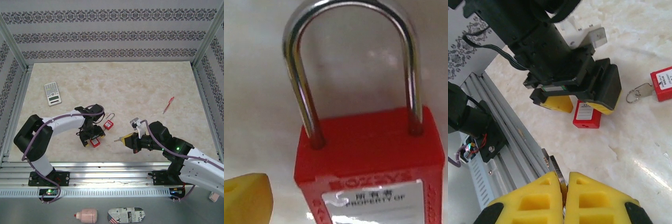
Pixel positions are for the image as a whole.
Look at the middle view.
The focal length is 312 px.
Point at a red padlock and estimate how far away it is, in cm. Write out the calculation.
Position in the image: (369, 193)
Edge pixels: (302, 127), (427, 109)
Span in the image = sqrt((427 - 302)^2 + (127 - 109)^2) = 126 px
Real span: about 3.6 cm
Distance from the camera = focal length * real span / span in the image = 312 * 3.6 / 126 = 8.9 cm
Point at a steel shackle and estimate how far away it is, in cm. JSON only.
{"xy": [352, 51], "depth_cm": 8.1}
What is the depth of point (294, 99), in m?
0.09
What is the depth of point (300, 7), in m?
0.07
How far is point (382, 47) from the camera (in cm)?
8.1
